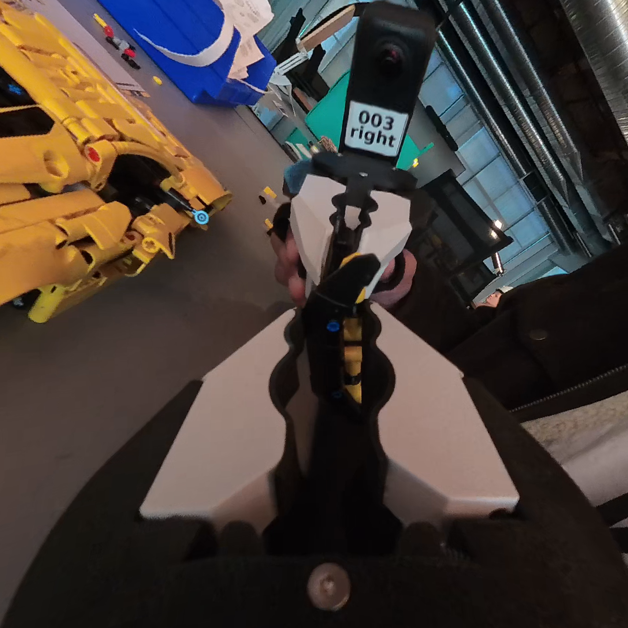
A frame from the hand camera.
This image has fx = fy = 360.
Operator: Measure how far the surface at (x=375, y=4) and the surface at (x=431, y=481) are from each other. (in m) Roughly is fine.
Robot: 0.25
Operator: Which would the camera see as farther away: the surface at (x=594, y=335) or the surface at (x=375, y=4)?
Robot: surface at (x=594, y=335)
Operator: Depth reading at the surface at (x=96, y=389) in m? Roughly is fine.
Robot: 0.16
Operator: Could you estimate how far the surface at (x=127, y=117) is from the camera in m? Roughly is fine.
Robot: 0.18
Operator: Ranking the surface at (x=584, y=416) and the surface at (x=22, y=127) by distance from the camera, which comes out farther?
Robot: surface at (x=584, y=416)
